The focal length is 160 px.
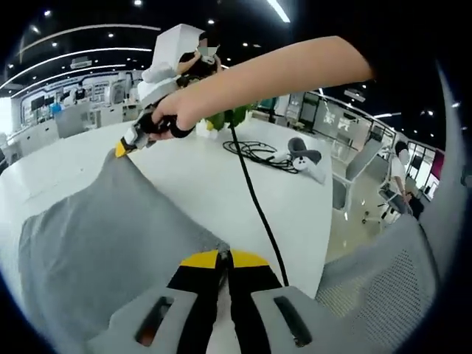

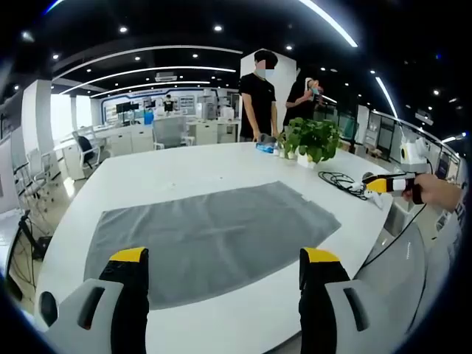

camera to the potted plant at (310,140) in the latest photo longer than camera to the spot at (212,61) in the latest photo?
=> No
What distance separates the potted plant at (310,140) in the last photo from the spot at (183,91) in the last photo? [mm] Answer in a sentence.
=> Taking depth into account, the potted plant at (310,140) in the last photo and the spot at (183,91) in the last photo are 6181 millimeters apart.
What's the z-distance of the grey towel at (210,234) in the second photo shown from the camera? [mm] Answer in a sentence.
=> The distance between the lens and the grey towel at (210,234) in the second photo shown is 366 millimeters.
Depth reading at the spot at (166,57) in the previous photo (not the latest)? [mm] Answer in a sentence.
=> Seen from the camera, the spot at (166,57) in the previous photo (not the latest) lies at a depth of 2270 millimeters.
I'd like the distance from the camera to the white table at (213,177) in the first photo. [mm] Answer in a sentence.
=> The white table at (213,177) in the first photo sits 397 millimeters from the camera.
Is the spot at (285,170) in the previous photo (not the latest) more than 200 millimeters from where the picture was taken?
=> Yes
